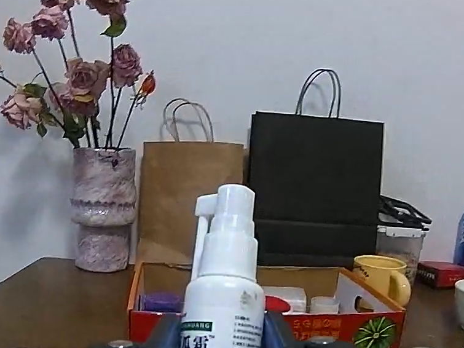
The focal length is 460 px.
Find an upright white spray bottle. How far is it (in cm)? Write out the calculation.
Location: (219, 341)
Endpoints: (182, 313), (263, 322)
Span in pixels = sqrt((263 - 182)^2 + (322 - 313)^2) = 81 px
Real span: about 2.5 cm
Depth = focal length * real span / span in pixels = 460 * 2.5 / 81 = 14.2 cm
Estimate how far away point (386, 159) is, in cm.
94.3
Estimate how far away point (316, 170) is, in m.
0.839
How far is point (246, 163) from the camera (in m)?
0.903
